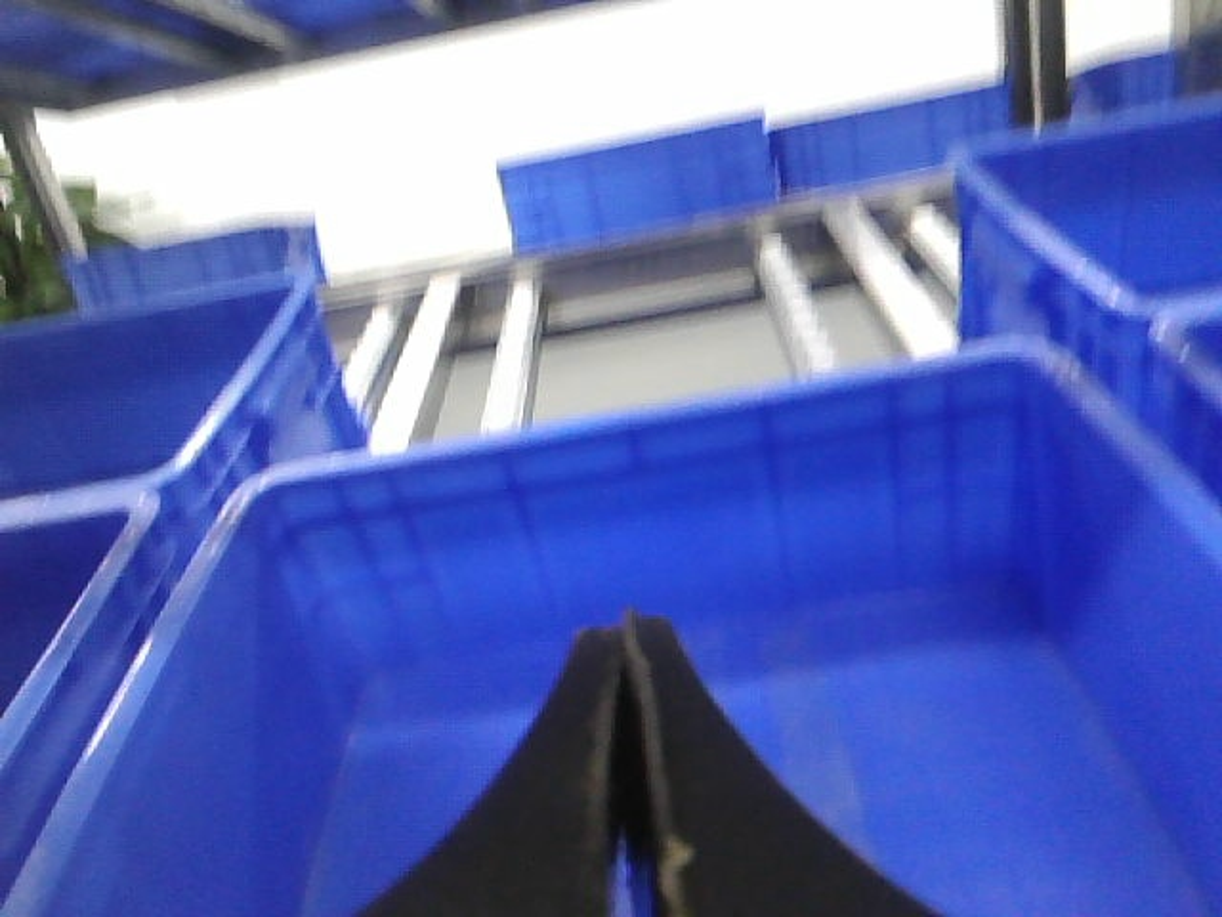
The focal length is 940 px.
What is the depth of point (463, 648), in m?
0.576
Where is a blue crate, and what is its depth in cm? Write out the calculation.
Location: (634, 190)
Edge pixels: (508, 212), (771, 163)
Span in the image = sqrt((771 - 508)^2 + (212 - 163)^2) = 268 px
Physical span ≈ 43.0 cm
Depth = focal length * physical span / span in the image = 940 * 43.0 / 268 = 150.8 cm
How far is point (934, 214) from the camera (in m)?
1.119
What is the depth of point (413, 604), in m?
0.556
